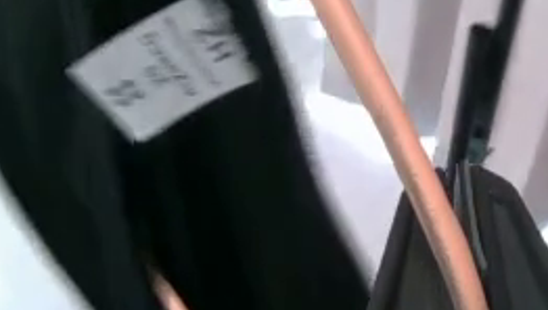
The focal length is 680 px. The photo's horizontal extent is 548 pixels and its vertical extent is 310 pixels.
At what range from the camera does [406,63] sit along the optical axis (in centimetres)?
142.7

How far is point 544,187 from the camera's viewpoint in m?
1.24

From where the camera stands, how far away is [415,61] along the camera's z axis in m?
1.41

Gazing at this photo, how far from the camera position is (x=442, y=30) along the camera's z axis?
130.3 centimetres

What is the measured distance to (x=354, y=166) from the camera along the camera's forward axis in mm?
1575

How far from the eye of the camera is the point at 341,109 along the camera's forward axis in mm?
1707

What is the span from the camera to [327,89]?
175.6 cm

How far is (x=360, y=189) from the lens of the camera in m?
1.53
